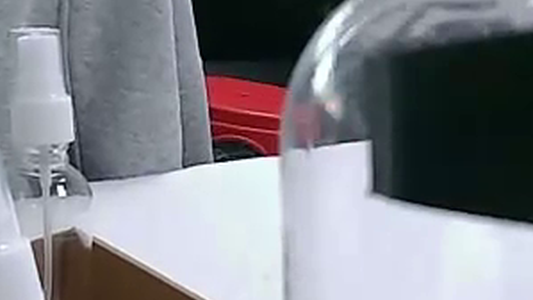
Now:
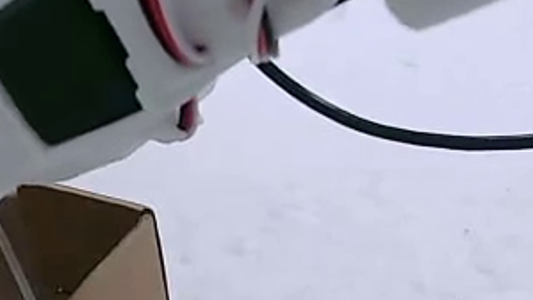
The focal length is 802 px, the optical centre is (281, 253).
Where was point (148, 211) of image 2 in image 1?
out of view
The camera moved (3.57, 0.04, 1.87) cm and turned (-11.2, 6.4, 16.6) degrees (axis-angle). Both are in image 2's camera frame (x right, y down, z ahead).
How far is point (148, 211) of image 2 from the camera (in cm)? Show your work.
Match in image 1: out of view, so can't triangulate
Depth by eye ≈ 27.1 cm
